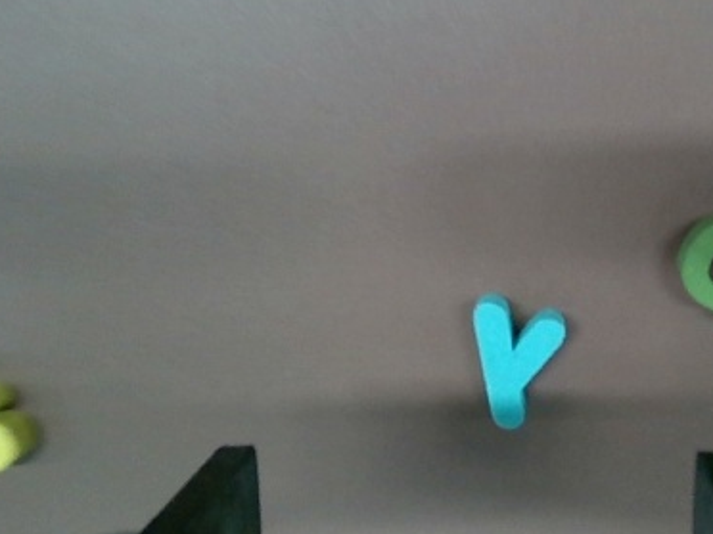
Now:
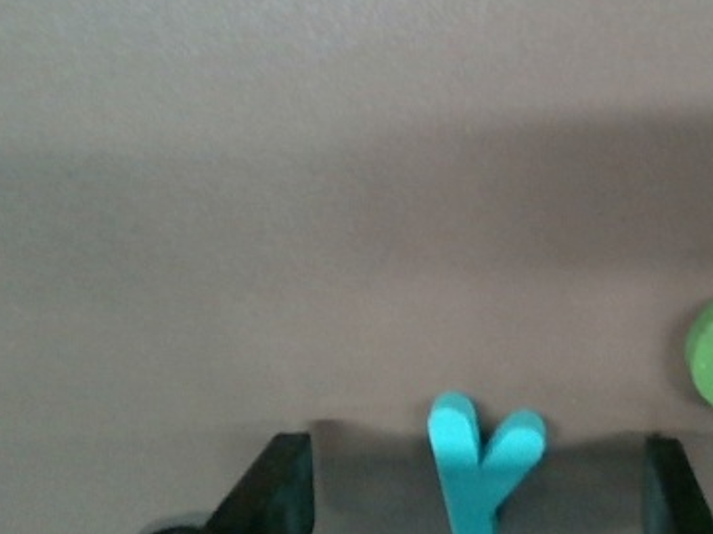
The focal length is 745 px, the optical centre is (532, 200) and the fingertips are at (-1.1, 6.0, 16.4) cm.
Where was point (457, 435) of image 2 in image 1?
[495, 323]
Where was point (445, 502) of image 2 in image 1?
[484, 375]
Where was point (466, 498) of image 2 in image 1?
[501, 374]
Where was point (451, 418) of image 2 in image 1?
[491, 310]
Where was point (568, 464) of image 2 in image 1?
[583, 352]
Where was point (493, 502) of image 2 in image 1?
[523, 380]
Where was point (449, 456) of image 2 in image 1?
[488, 339]
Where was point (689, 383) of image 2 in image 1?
[680, 285]
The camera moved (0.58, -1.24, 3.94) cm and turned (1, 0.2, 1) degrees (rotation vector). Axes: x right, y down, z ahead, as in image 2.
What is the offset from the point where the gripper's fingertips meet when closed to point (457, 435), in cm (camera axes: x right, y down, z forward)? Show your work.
In image 1: (495, 323)
Lens distortion: small
Corrected for the turn = (495, 323) rotated by (-1, -0.2, -1) degrees = (495, 337)
Parallax in y = 337 − 435 = -98 px
Pixels from centre = 337 − 200 = 137 px
Depth = (focal length × move down − pixels from centre × move ahead) / parallax = (745 × (-1.24) − 137 × 3.94) / (-98) = (-923.8 − 539.78) / (-98) = -1463.58 / (-98) = 14.9 cm
Right of the camera = (x − centre x) × depth / focal length = (457 − 532) × 14.9 / 745 = -1.5 cm
Down from the camera = (y − centre y) × depth / focal length = (435 − 200) × 14.9 / 745 = 4.7 cm
Offset = (right, down, depth) − fingertips = (-1.5, 4.7, 14.9) − (-1.1, 6.0, 16.4) = (-0.4, -1.3, -1.5) cm
Between the fingers? maybe
